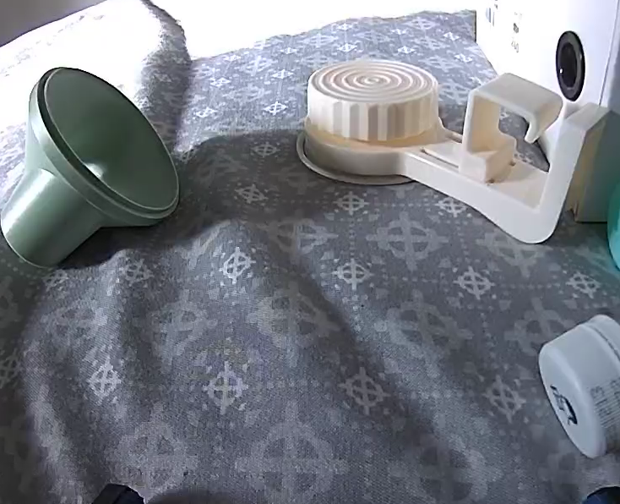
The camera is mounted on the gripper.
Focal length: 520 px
Between pixel (13, 493) and pixel (426, 135), the one that lies farther from the camera is pixel (426, 135).
The image puts pixel (546, 417) at a depth of 0.111 meters.
The distance of pixel (426, 135) from pixel (546, 417) is about 0.111 meters.
Of the pair pixel (70, 106) and pixel (350, 298), the one farther out is pixel (70, 106).
The real-world distance between pixel (242, 276) and pixel (70, 106) is approximately 0.100 meters.
The depth of pixel (399, 301) is 0.143 meters.
The real-world distance between pixel (350, 298) and pixel (13, 493) is approximately 0.106 meters.
Pixel (242, 276) lies at roughly 0.152 meters from the camera.
